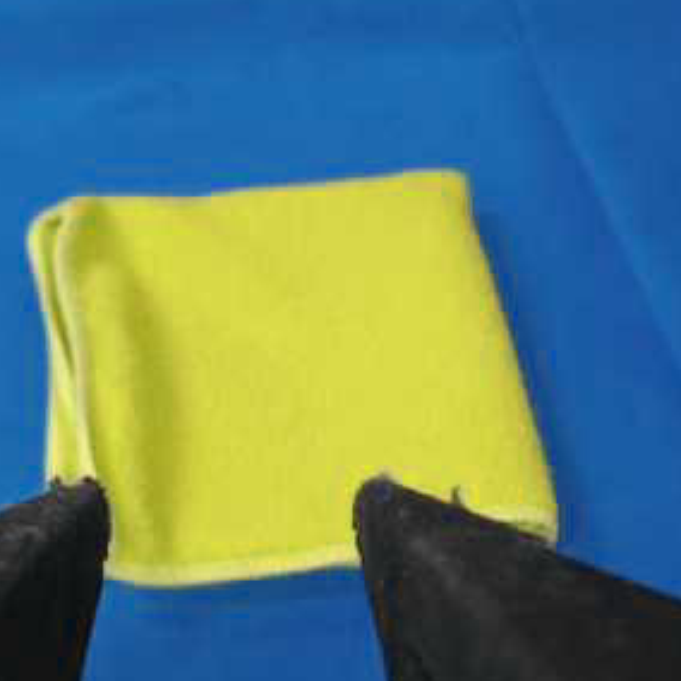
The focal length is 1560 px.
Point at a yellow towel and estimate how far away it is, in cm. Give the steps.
Pixel: (267, 348)
Opposite edges: (50, 397), (514, 361)
Apparent span = √((514 - 50)² + (397 - 361)²) = 465 px
Actual span ≈ 13.9 cm
Depth = focal length × actual span / apparent span = 1560 × 13.9 / 465 = 46.6 cm
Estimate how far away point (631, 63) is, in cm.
59.0
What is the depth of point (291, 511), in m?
0.44
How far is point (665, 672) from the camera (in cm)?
9.5
